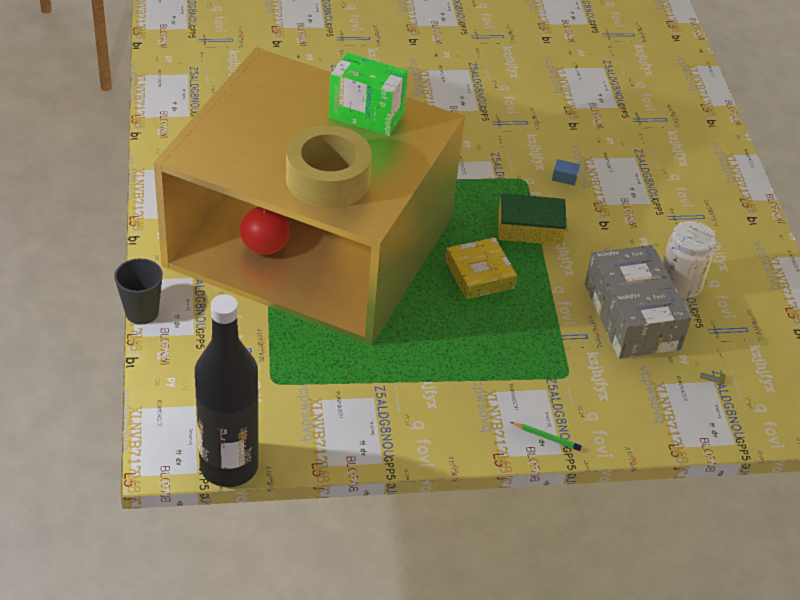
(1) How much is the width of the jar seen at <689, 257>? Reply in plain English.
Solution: About 0.2 ft.
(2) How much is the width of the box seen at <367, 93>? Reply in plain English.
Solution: About 0.4 ft.
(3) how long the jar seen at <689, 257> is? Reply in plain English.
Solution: Around 0.3 ft, longest side.
